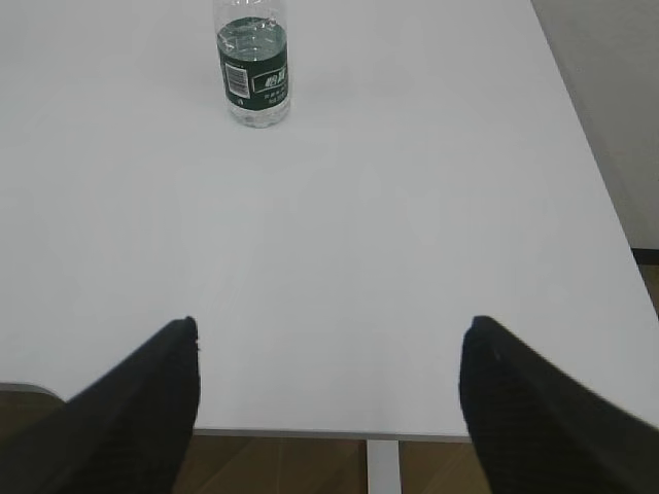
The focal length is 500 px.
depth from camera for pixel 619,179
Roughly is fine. 38 inches.
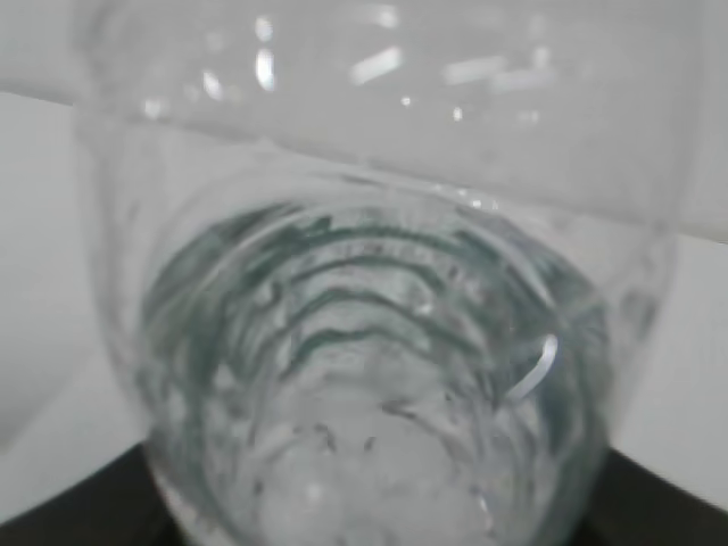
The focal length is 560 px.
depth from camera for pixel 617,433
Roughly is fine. 12 inches.
